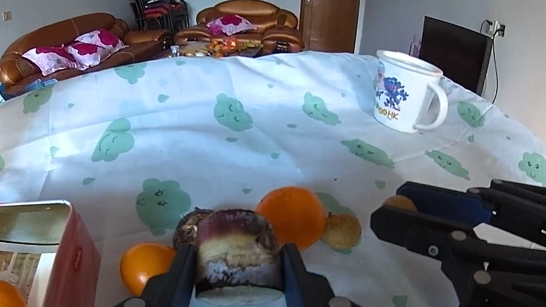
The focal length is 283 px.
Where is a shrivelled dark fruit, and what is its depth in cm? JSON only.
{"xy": [187, 229], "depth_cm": 16.6}
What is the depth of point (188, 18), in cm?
377.9
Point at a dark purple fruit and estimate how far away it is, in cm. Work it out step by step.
Position in the image: (237, 257)
Opposite edges: (198, 257), (277, 257)
Span in the image = 277 − 198 = 79 px
Real span ≈ 3.1 cm
Depth = focal length × real span ÷ span in the image = 283 × 3.1 ÷ 79 = 11.1 cm
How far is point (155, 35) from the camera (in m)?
2.985
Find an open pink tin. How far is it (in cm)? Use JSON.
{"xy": [79, 262], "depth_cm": 14.0}
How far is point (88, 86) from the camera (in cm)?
30.9
